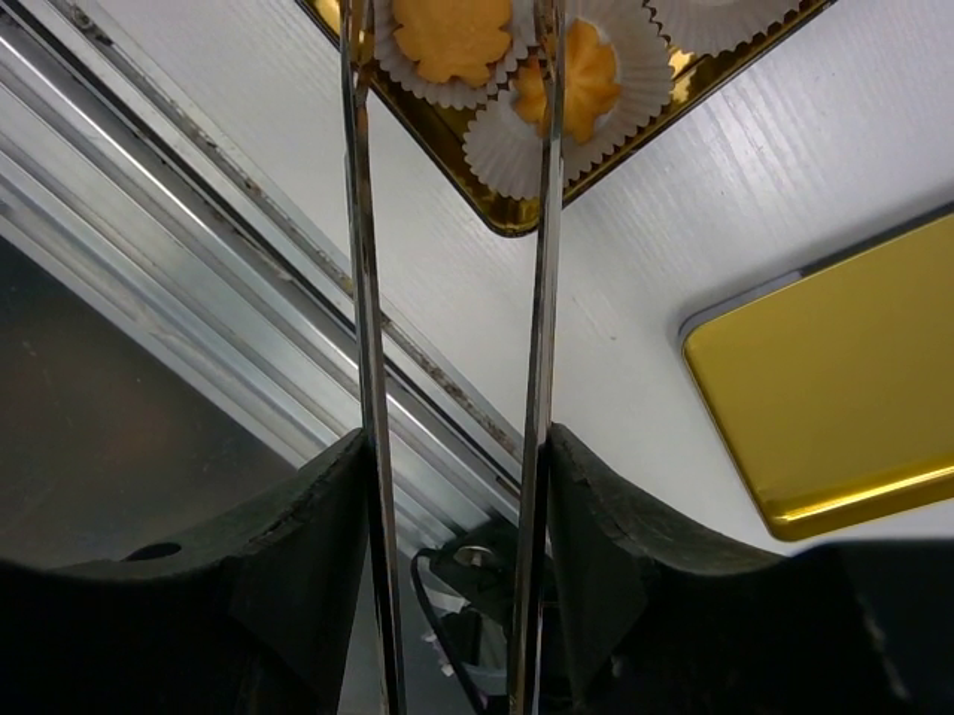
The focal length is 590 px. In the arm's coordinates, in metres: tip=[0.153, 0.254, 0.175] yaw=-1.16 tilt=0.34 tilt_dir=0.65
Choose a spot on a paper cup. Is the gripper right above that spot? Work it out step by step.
Paper cup: pixel (501, 145)
Spot straight below the gripper: (496, 239)
Error right in the image ≈ 0.004 m
Error up in the image ≈ 0.047 m
Image right, in the arm's axes = (cos(yaw), sin(yaw)) = (cos(-1.16), sin(-1.16)) = (0.399, -0.917)
Image up, in the arm's axes = (-sin(yaw), cos(yaw)) = (0.917, 0.399)
Move = error right · image right + error up · image up = 0.004 · (0.399, -0.917) + 0.047 · (0.917, 0.399) = (0.045, 0.015) m
Goal = tip + move = (0.153, 0.254) + (0.045, 0.015) = (0.198, 0.269) m
Length of the move = √(0.045² + 0.015²) = 0.047 m
Lined up (within 0.02 m)? 0.047 ≥ 0.02, so no
